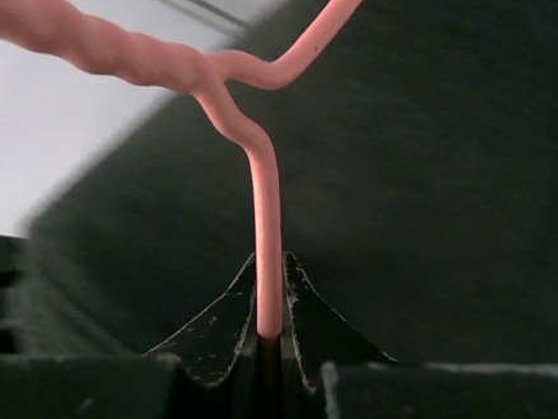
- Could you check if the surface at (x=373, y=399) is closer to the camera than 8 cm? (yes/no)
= Yes
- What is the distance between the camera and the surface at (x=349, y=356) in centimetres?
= 7.6
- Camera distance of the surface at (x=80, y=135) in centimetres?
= 73.4
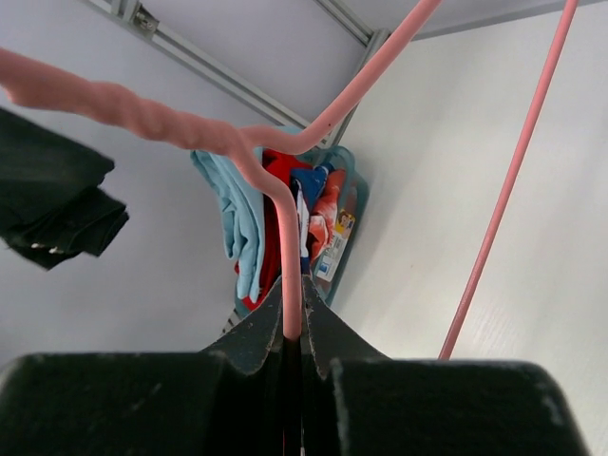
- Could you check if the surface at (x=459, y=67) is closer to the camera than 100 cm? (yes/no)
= Yes
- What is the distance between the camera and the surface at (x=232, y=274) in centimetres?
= 89.4
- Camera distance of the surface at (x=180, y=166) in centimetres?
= 76.3
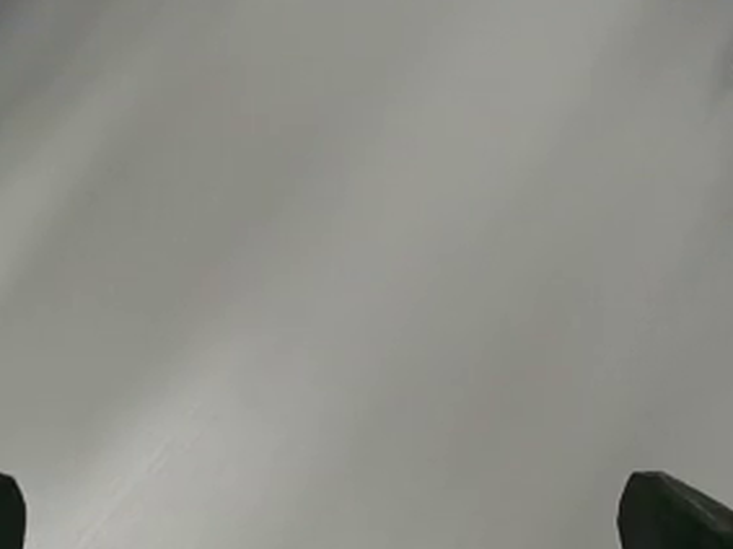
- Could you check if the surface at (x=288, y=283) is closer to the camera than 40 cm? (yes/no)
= No
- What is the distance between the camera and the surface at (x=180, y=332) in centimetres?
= 50.5
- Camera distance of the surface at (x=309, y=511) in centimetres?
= 45.1
